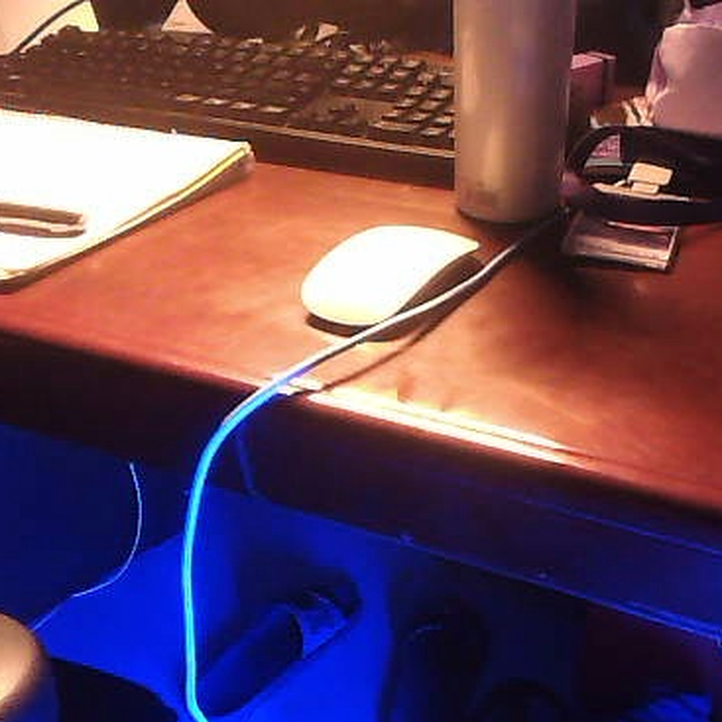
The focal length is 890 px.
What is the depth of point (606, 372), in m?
0.394
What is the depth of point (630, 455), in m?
0.344
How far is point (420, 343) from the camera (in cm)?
41.7
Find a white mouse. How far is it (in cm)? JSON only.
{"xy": [382, 270], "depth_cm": 45.1}
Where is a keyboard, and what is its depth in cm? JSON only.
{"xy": [353, 109], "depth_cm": 63.2}
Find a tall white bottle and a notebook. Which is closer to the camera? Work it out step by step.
Tall white bottle: at (514, 44), depth: about 47.7 cm
Notebook: at (117, 176), depth: about 57.9 cm
Depths: 47.7 < 57.9
Closer: tall white bottle
